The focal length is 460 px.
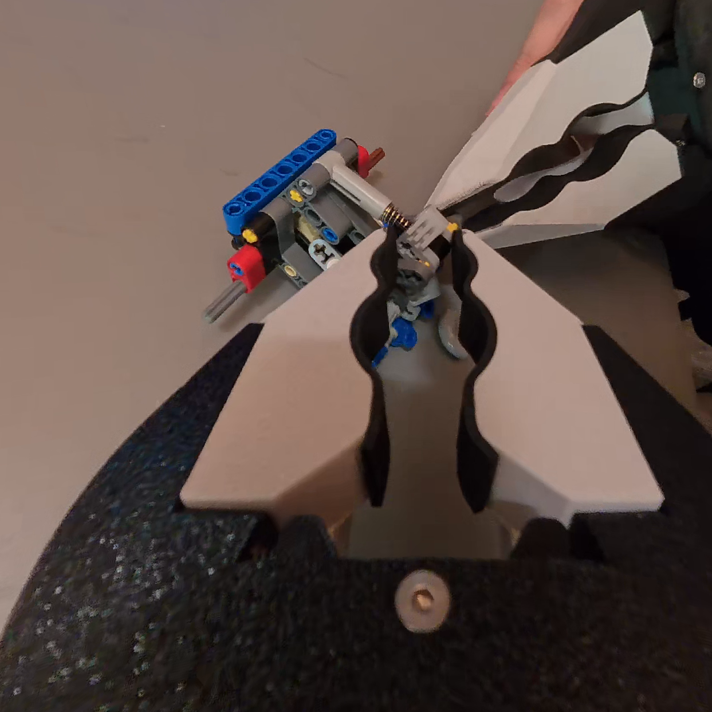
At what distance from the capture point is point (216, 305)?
15.3cm

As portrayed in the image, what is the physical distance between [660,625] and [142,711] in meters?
0.051

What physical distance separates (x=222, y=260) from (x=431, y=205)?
0.080m

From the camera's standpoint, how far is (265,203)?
141mm

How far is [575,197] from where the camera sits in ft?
0.480

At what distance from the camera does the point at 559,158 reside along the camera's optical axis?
184 mm

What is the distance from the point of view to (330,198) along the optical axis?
145 millimetres

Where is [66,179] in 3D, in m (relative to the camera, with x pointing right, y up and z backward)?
(-0.096, 0.062, -0.166)

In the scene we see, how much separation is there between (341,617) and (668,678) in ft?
0.107

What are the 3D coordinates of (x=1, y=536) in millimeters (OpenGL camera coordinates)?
(-85, -42, -138)

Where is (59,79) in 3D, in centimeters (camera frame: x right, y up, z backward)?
(-10.7, 10.4, -17.5)

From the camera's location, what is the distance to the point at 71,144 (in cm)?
17.0

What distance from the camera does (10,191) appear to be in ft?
0.525

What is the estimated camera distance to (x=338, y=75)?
22.0 cm

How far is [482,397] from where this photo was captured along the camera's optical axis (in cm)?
7.9
